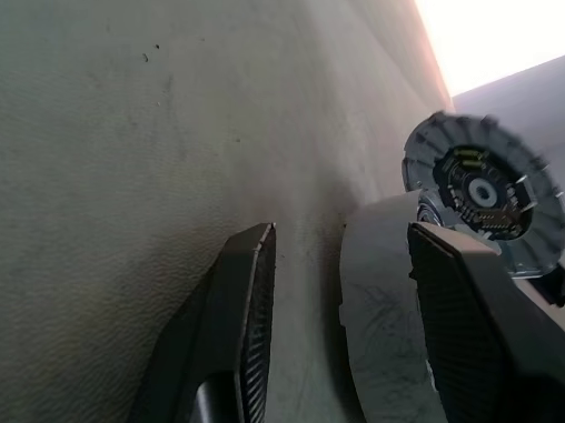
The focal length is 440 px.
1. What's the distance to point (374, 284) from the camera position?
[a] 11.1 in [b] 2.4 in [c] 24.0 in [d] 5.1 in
d
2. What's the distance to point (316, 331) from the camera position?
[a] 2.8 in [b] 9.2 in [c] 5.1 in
c
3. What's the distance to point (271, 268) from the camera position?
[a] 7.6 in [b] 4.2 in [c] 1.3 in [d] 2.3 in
b
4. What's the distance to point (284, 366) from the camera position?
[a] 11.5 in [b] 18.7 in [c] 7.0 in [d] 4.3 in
d
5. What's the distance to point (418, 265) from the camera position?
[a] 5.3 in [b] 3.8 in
b
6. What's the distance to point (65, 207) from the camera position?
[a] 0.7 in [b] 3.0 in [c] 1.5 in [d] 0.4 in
b
